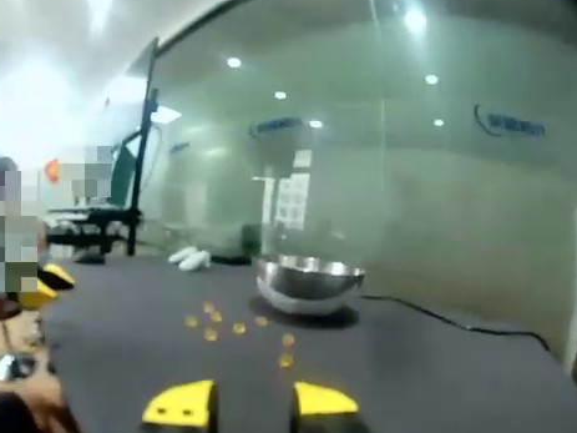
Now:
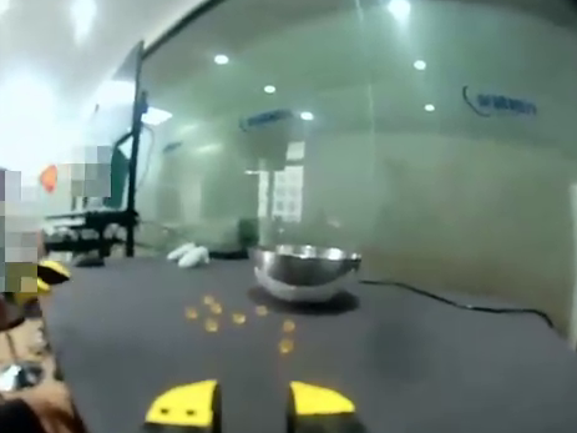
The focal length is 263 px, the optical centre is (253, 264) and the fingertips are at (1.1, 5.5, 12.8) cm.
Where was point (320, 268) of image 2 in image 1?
[323, 284]
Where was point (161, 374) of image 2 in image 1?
[159, 376]
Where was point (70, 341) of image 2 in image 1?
[68, 336]
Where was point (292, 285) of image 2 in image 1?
[294, 298]
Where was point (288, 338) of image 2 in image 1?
[288, 353]
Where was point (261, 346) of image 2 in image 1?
[260, 356]
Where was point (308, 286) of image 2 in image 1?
[310, 300]
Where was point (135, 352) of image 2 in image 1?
[133, 356]
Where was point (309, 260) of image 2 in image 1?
[312, 274]
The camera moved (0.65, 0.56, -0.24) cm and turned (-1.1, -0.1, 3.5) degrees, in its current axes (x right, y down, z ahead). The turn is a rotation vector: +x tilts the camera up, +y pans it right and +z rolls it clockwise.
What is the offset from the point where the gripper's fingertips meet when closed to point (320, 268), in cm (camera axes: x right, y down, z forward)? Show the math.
Same point in image 1: (323, 284)
Lens distortion: small
With the camera's turn undone = (323, 284) rotated by (1.1, 0.1, -3.5) degrees = (324, 275)
Parallax in y = 275 - 268 = 7 px, too small to triangulate
Estimated depth: about 36.4 cm
Right of the camera: about 9.6 cm
Down from the camera: about 0.6 cm
From the fingertips = (right, down, depth) - fingertips = (9.6, 0.6, 36.4) - (1.1, 5.5, 12.8) = (8.5, -4.9, 23.6) cm
Is that point where the fingertips would close? no
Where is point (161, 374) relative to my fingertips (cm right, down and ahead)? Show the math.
Same point in image 1: (159, 376)
Lens distortion: too large to triangulate
Estimated depth: about 21.4 cm
Right of the camera: about -8.4 cm
Down from the camera: about 10.1 cm
From the fingertips = (right, down, depth) - fingertips = (-8.4, 10.1, 21.4) - (1.1, 5.5, 12.8) = (-9.5, 4.6, 8.6) cm
Is that point where the fingertips would close? no
